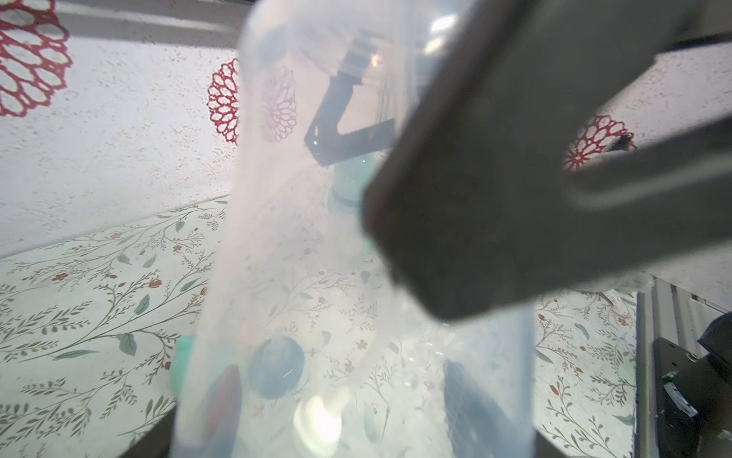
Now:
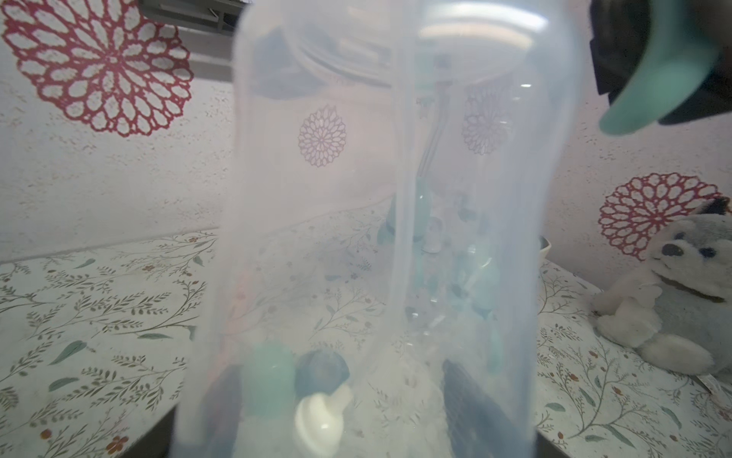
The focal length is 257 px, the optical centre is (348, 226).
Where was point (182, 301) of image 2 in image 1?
[107, 308]
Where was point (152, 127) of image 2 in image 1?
[26, 105]
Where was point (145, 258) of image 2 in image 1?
[54, 266]
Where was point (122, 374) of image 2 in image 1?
[36, 404]
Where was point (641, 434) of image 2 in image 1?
[558, 350]
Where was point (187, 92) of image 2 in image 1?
[64, 57]
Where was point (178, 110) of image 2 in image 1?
[59, 80]
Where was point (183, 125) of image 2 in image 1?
[70, 100]
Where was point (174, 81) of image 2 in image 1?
[41, 42]
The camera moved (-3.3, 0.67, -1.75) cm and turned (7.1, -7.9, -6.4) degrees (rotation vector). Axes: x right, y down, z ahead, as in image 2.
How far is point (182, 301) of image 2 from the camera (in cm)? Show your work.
Same point in image 1: (107, 308)
Lens distortion: small
Corrected for the turn = (107, 308) rotated by (-7.1, 7.9, 6.4) degrees = (150, 309)
Parallax in x = 150 - 182 = -32 px
Pixels from centre = 150 - 348 = -198 px
Depth = (focal length * move right - pixels from centre * move ahead) / parallax = (257 * (-3.3) - (-198) * (-1.75)) / (-32) = (-848.1 - 346.5) / (-32) = -1194.6 / (-32) = 37.3 cm
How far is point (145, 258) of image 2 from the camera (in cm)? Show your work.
Same point in image 1: (54, 266)
Lens distortion: small
Corrected for the turn = (54, 266) rotated by (-7.1, 7.9, 6.4) degrees = (117, 264)
Parallax in x = 117 - 145 = -28 px
Pixels from centre = 117 - 348 = -231 px
Depth = (focal length * move right - pixels from centre * move ahead) / parallax = (257 * (-3.3) - (-231) * (-1.75)) / (-28) = (-848.1 - 404.25) / (-28) = -1252.35 / (-28) = 44.7 cm
